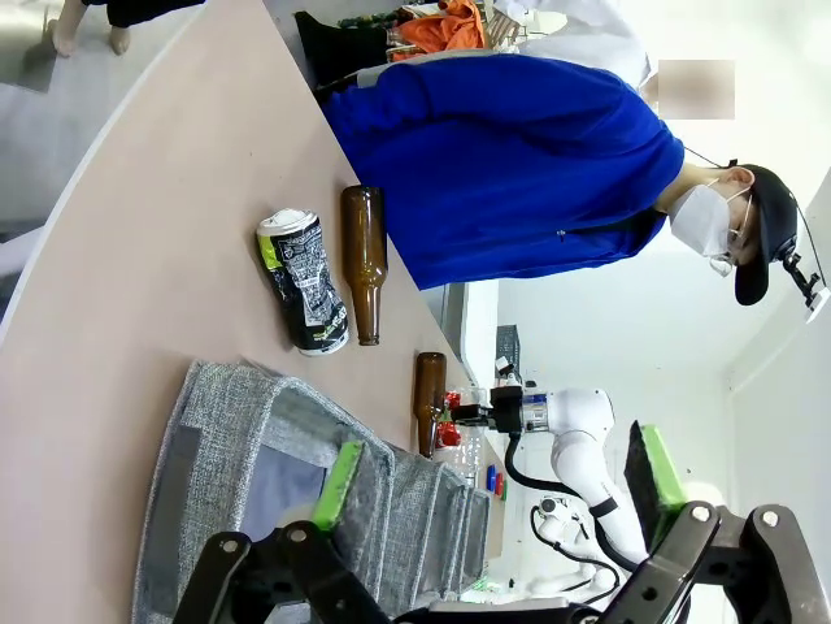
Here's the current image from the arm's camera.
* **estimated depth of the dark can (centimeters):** 38.2
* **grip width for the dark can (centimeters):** 5.4
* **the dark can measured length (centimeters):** 13.6
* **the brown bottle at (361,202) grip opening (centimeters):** 5.1
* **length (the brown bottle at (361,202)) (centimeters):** 19.0
